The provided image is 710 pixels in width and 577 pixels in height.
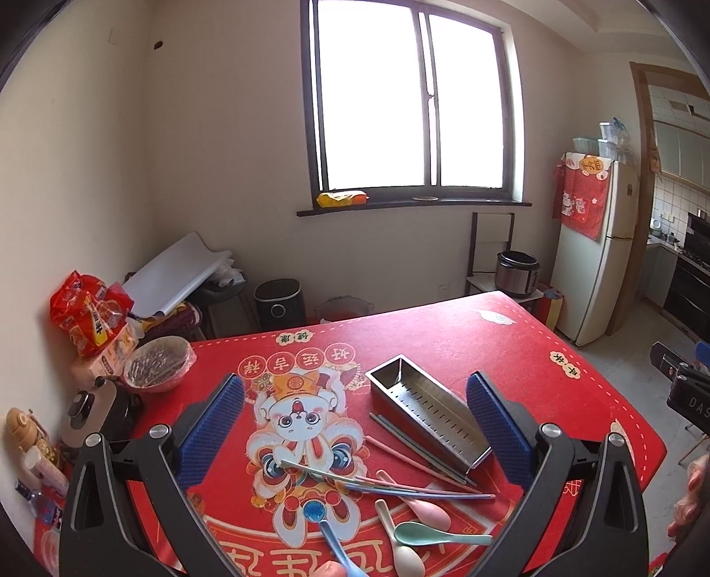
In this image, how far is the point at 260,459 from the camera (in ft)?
1.301

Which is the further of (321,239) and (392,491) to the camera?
(321,239)

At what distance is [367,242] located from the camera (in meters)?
1.448

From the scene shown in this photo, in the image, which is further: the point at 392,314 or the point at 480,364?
the point at 392,314

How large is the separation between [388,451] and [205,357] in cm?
52.5

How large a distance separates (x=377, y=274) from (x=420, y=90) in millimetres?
1151

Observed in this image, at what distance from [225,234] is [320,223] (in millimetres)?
494

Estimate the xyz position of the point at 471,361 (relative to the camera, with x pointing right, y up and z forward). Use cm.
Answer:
(28.1, -15.5, 59.0)

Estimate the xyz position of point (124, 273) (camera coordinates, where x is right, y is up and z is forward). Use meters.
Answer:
(-0.937, 0.091, 0.835)

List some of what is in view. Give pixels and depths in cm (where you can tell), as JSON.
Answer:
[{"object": "small black appliance", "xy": [96, 413]}, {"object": "green spoon", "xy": [439, 533]}, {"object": "blue spoon", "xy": [331, 535]}, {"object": "pink spoon", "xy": [428, 506], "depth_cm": 29.5}, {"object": "red tablecloth", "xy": [488, 346], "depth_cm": 62.8}, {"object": "long steel utensil tray", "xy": [429, 415], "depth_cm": 46.9}]

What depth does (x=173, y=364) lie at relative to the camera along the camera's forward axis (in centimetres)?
52.4

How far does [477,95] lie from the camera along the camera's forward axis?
4.273ft

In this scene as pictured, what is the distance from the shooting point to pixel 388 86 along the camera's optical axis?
3.926ft

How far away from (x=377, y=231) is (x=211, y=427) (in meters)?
1.418

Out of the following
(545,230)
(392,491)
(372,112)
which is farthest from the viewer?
(545,230)

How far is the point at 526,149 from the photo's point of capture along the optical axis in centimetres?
139.6

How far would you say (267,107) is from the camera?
104.0 cm

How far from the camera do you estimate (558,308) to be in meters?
1.609
